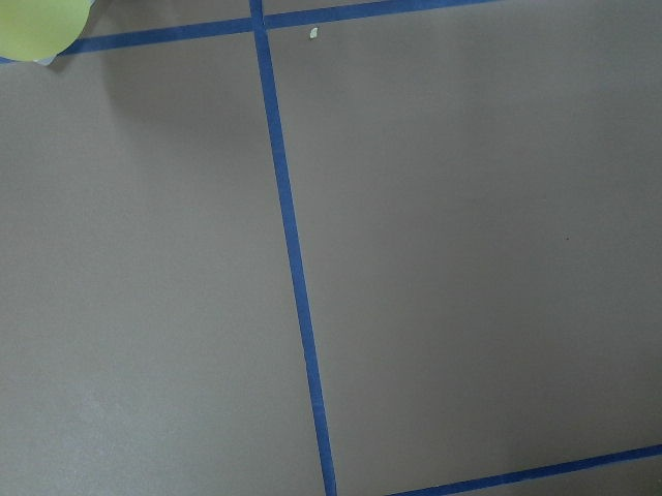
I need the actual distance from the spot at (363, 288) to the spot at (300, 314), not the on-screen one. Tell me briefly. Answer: About 5.5 cm, straight-line.
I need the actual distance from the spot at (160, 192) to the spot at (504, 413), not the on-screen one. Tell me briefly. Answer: About 33.4 cm, straight-line.
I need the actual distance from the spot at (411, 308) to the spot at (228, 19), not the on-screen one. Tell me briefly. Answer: About 26.0 cm, straight-line.
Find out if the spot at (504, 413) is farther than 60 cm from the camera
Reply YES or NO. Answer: NO
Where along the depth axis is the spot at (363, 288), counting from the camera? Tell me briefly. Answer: Roughly 38.5 cm from the viewpoint.
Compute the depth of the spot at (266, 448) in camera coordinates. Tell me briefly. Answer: Depth: 39.8 cm.
